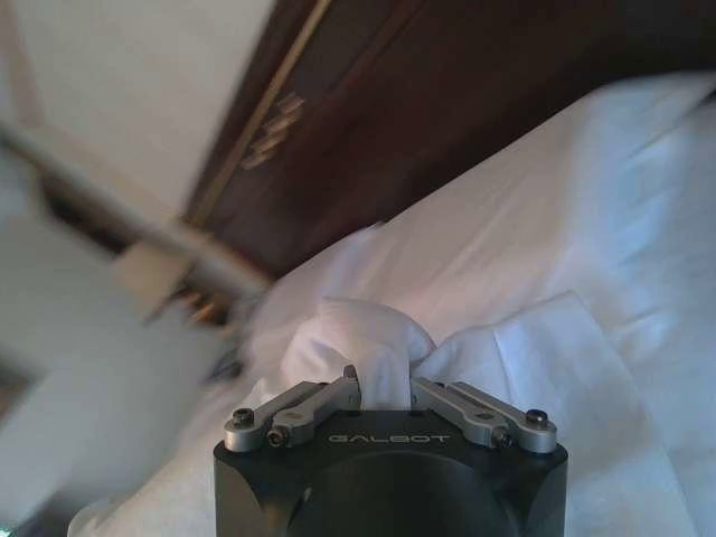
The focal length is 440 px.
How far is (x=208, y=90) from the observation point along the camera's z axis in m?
1.22

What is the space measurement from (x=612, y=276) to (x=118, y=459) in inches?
138.43

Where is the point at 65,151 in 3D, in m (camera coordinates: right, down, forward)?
(-1.333, -0.555, 2.014)

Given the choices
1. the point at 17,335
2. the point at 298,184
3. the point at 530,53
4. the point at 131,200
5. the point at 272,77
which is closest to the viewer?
the point at 530,53

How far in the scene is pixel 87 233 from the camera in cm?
315.0

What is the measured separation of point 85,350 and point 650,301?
3.54 meters

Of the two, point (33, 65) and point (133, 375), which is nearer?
point (33, 65)

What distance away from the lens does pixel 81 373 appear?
3.09 meters

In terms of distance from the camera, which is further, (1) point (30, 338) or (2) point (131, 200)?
(1) point (30, 338)

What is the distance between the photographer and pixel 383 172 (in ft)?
3.71

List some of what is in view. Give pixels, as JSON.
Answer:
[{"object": "white sheet", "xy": [369, 341]}]

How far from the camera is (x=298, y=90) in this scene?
1.02 m

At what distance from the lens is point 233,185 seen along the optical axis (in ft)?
4.98

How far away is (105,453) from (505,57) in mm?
3474

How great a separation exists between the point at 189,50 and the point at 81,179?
4.800 ft

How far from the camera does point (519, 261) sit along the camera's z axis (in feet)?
1.88

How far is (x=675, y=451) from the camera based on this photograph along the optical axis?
1.272ft

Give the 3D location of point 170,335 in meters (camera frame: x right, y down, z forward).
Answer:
(-1.436, 0.504, 3.439)
